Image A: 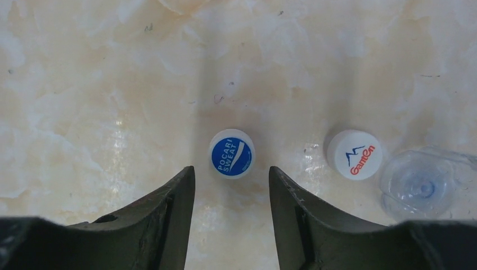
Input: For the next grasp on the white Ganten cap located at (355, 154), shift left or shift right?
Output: Right.
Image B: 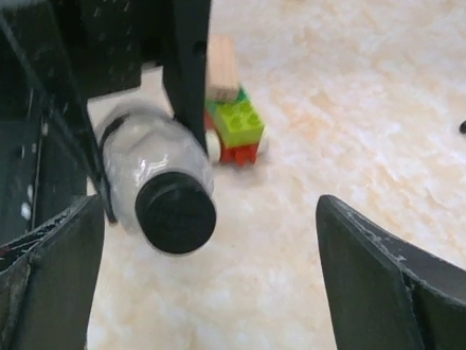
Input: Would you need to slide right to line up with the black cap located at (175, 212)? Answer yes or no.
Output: No.
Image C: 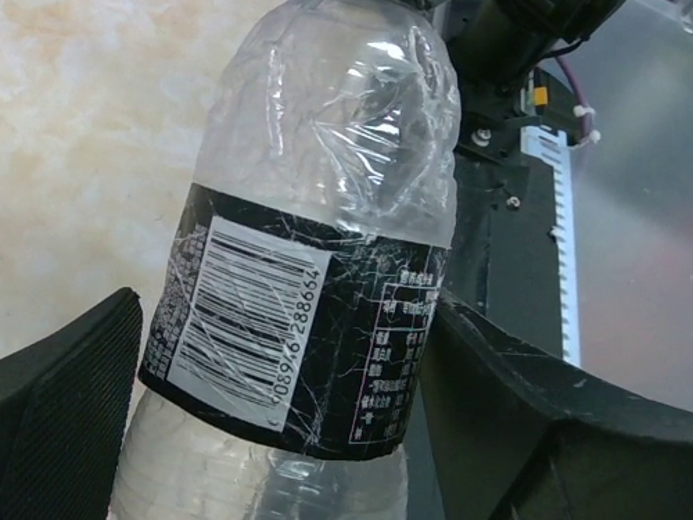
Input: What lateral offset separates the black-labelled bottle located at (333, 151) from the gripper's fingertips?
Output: Right by 0.9 centimetres.
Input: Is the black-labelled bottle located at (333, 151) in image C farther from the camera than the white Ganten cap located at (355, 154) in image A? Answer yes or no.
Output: No.
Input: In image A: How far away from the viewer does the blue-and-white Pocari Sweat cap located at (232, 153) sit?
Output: 15.0 centimetres.
